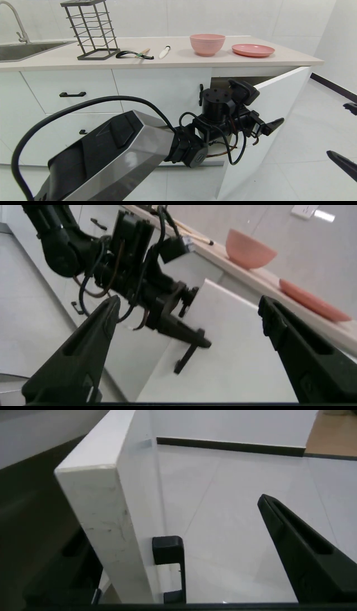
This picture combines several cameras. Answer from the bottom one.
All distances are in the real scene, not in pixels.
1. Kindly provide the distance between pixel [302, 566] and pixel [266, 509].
0.039 m.
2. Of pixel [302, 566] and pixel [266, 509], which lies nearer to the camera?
Pixel [302, 566].
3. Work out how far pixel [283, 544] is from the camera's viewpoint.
0.093 m.
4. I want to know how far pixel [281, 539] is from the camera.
0.094 m.
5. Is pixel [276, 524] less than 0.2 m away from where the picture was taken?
Yes.
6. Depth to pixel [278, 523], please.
0.096 m.
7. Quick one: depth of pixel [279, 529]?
0.095 m.
